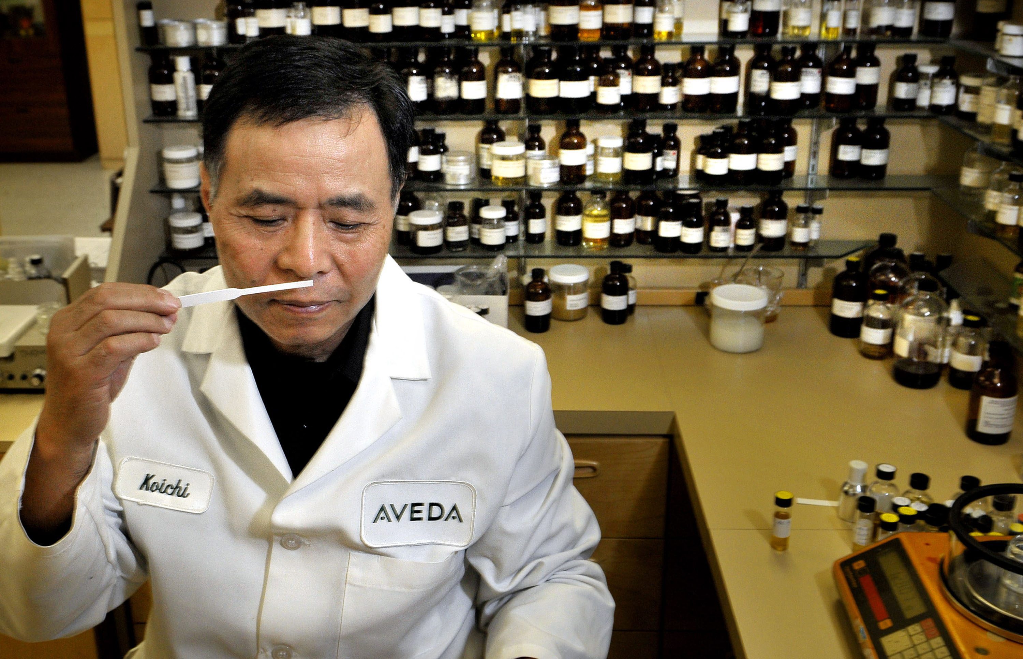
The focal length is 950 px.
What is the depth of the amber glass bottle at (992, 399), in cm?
199.1
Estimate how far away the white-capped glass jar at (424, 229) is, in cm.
257.0
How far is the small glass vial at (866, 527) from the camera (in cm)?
163.9
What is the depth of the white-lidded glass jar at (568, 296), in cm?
263.5
